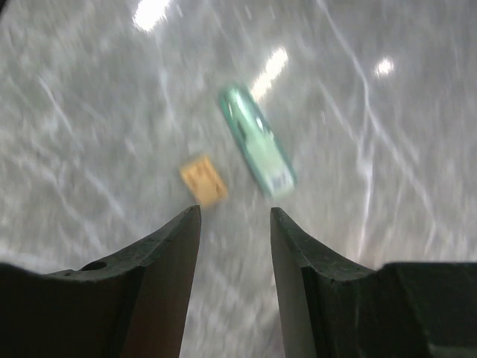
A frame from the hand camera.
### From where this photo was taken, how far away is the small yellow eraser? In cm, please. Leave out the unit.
20.6

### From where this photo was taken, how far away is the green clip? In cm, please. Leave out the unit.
20.4

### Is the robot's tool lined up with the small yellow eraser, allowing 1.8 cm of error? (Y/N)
N

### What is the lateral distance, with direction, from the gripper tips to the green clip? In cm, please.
1.5 right

